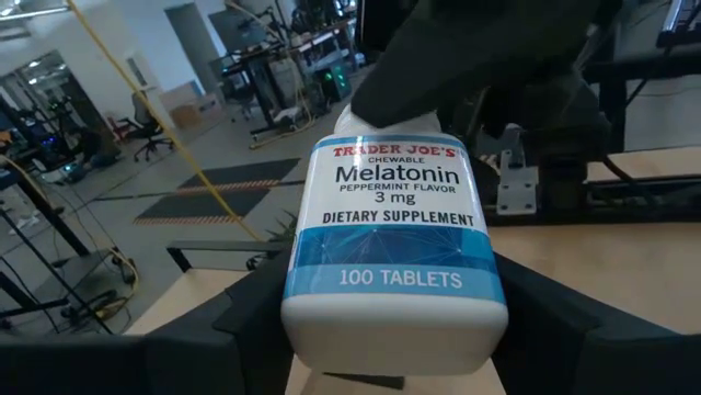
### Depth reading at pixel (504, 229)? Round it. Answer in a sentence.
The depth is 49 centimeters.

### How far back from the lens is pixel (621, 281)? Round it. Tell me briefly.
Looks like 36 centimeters.

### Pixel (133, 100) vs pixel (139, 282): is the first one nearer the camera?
No

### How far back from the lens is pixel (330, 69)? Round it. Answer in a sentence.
The depth is 478 centimeters.

